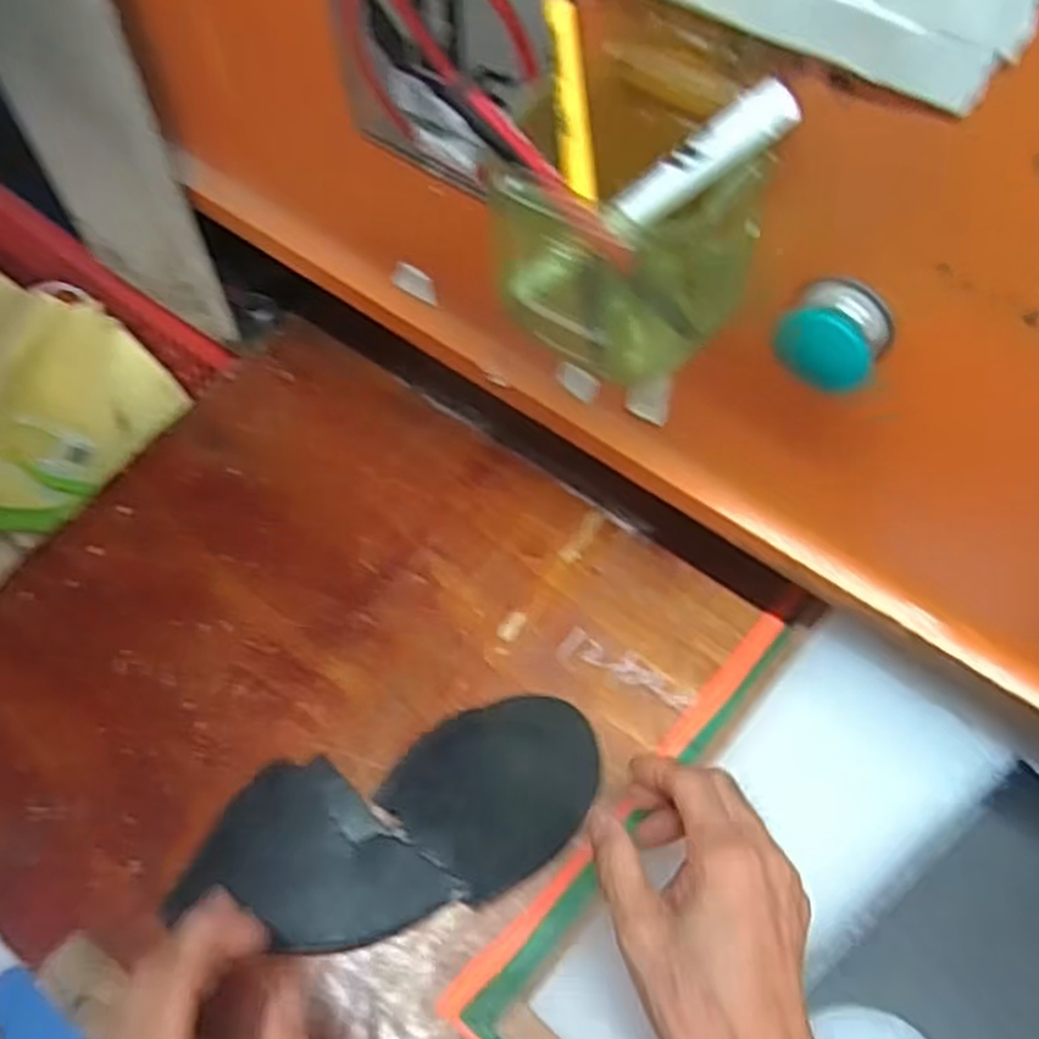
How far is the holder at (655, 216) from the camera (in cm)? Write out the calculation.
Endpoints: (494, 229), (799, 121)
Physical size ≈ 12.2 cm
Size in the image = √((799 - 494)² + (229 - 121)²) = 324 px
Focal length ≈ 900 px
Depth = focal length × physical size / size in the image = 900 × 12.2 / 324 = 33.9 cm
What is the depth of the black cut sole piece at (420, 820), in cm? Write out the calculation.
Endpoints: (166, 896), (600, 779)
Physical size ≈ 26.0 cm
Size in the image = √((600 - 166)² + (896 - 779)²) = 449 px
Depth = focal length × physical size / size in the image = 900 × 26.0 / 449 = 52.1 cm
